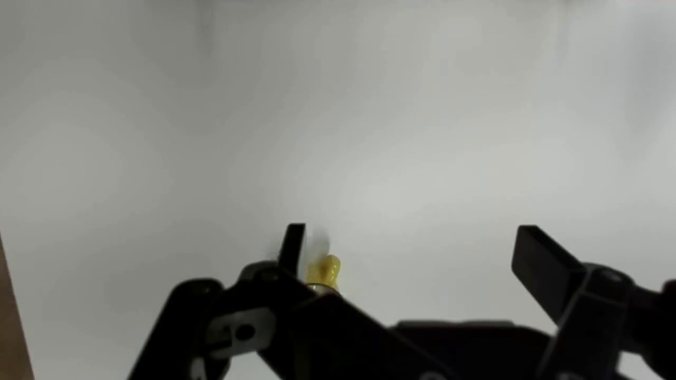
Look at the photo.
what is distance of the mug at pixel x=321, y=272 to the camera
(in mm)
599
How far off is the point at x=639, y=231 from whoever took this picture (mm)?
668
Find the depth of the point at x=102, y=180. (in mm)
544
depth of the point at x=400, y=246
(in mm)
623
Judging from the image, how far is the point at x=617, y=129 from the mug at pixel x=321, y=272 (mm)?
518
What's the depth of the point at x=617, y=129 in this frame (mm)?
615
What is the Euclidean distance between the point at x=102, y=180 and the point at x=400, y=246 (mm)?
449
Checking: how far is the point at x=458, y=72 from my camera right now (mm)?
562
